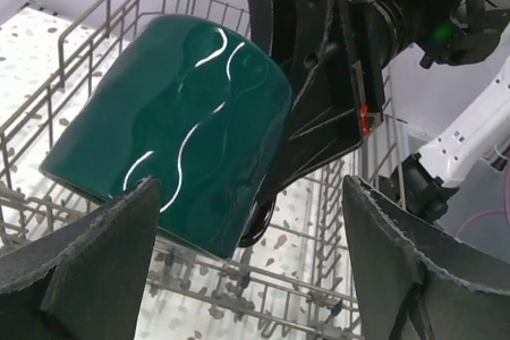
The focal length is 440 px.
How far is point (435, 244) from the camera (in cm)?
8.8
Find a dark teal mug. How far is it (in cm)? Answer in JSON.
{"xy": [177, 133], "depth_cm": 16.6}
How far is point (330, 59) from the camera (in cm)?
25.6
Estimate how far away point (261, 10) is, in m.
0.268
